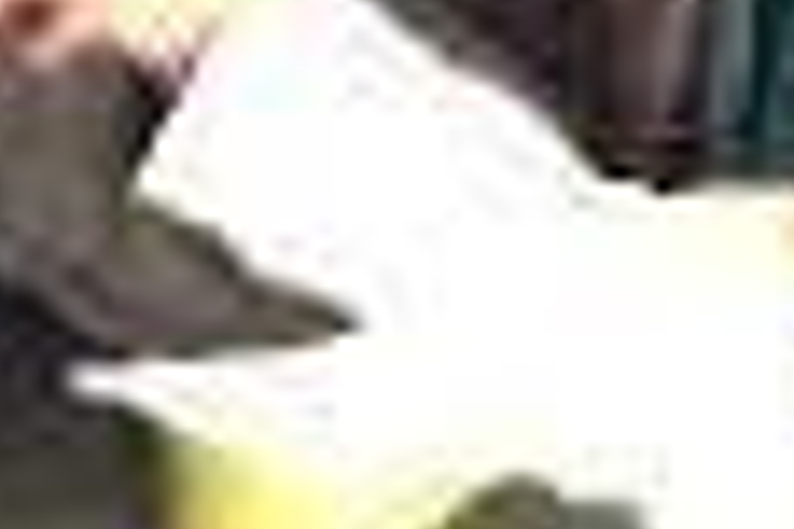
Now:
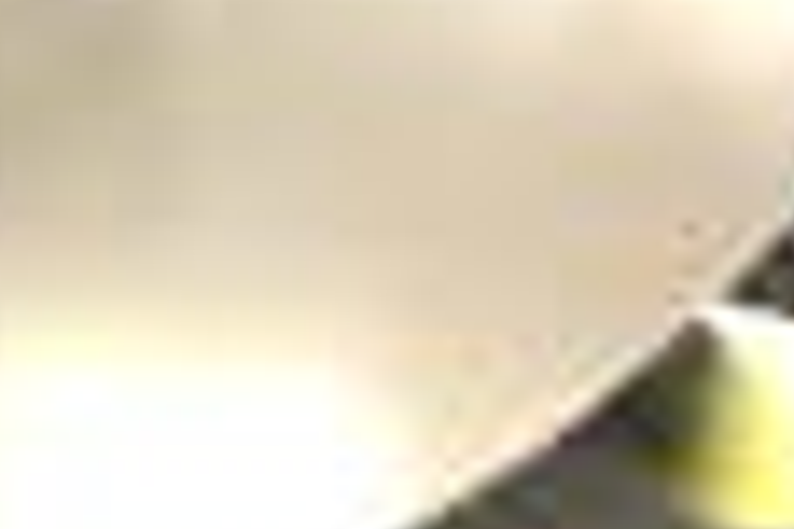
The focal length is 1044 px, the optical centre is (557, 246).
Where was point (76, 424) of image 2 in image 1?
out of view
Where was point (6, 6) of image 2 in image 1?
out of view
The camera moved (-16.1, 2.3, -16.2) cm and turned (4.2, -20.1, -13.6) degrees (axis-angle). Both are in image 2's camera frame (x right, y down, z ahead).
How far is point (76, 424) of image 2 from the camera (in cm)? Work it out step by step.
In image 1: out of view, so can't triangulate
Estimated depth: about 27.5 cm
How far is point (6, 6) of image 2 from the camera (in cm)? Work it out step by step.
In image 1: out of view, so can't triangulate
Estimated depth: about 23.8 cm
